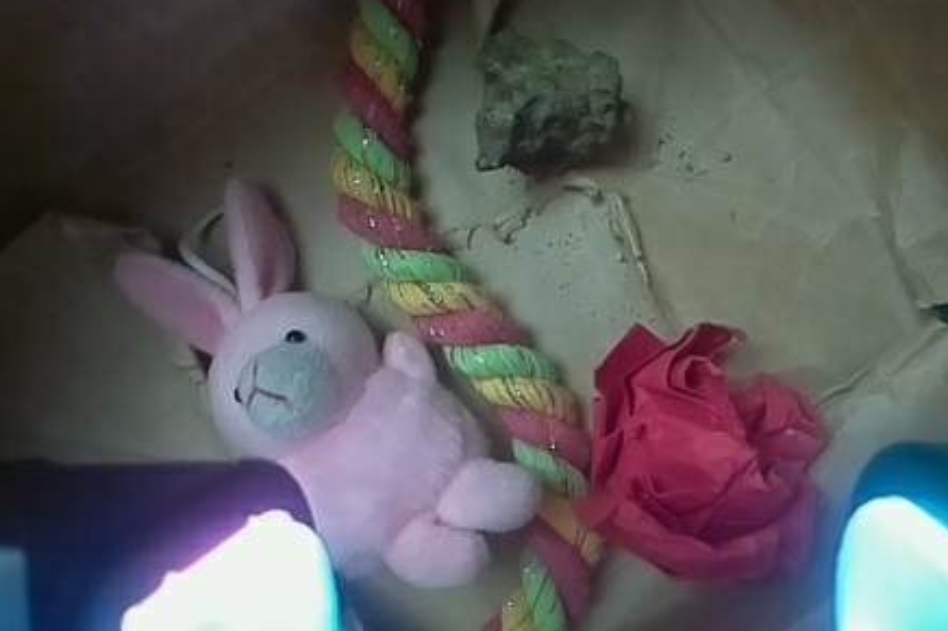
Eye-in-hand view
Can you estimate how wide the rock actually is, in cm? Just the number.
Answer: 3.5
